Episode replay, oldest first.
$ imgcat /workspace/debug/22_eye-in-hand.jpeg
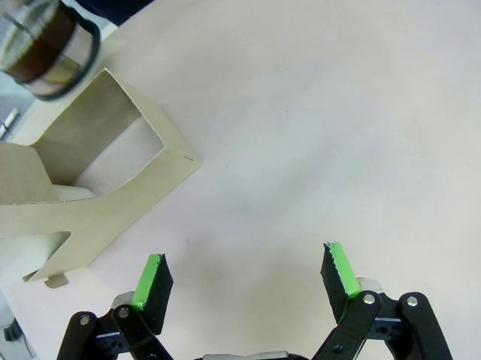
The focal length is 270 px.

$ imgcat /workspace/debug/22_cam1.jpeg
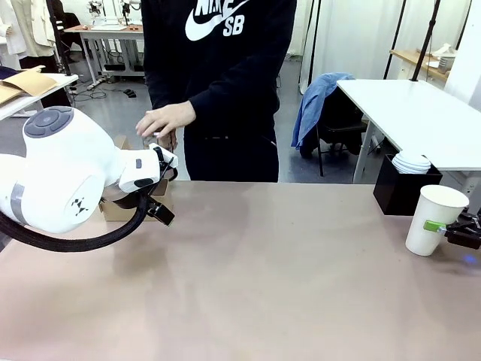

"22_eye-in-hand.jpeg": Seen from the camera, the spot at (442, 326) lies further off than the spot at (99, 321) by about 117 millimetres.
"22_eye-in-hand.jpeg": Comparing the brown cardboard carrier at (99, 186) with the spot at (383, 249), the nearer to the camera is the spot at (383, 249).
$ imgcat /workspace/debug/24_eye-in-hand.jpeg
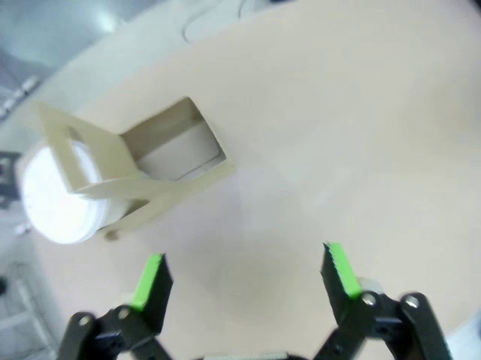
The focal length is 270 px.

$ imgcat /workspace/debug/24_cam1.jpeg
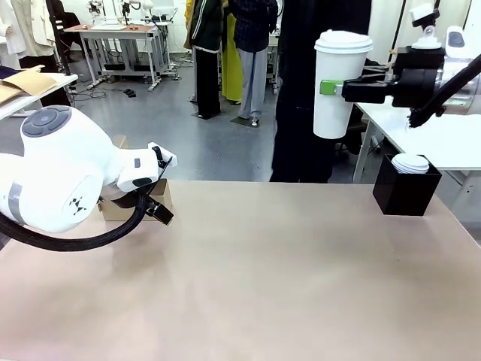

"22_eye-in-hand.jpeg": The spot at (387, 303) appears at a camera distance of 89 millimetres.
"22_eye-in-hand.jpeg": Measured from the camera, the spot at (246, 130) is 250 millimetres away.
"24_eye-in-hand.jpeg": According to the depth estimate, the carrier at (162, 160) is 376 millimetres from the camera.
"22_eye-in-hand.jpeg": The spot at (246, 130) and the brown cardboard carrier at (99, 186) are 168 millimetres apart.
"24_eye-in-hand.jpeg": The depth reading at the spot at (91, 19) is 1514 millimetres.
